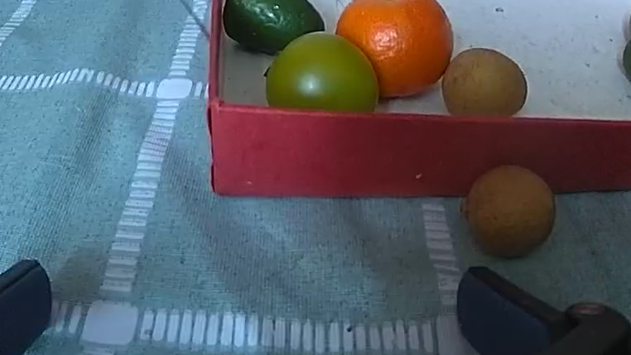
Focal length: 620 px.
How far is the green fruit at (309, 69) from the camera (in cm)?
19.9
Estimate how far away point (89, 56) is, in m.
0.251
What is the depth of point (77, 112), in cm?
21.9
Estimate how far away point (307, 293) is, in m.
0.159
